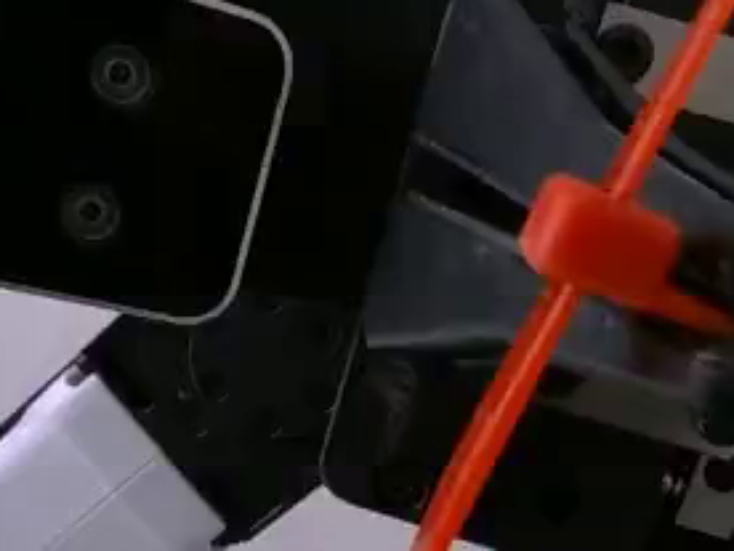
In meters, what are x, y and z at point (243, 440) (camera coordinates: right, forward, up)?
(-0.028, 0.231, -0.037)

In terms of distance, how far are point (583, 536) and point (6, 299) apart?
73.5 cm

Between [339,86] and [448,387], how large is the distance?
47 mm

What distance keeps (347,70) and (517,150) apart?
2.18 inches

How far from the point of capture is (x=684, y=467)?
0.156 metres

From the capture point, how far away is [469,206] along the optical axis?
12.3cm

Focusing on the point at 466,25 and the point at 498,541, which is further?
the point at 498,541

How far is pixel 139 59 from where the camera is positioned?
0.444 feet

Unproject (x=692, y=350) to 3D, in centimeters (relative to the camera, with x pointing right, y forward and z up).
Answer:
(2.1, 6.7, -0.5)

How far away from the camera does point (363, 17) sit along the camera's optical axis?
15.3 cm

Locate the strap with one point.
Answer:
(432, 544)

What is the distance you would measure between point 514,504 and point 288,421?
8.5 centimetres

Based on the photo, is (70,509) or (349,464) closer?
(349,464)

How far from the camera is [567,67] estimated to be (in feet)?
0.338

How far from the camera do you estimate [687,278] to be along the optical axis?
6.8cm

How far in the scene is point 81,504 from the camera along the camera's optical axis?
0.816ft

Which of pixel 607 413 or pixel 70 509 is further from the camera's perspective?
pixel 70 509

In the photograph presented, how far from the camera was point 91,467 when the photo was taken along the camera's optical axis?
0.246 metres
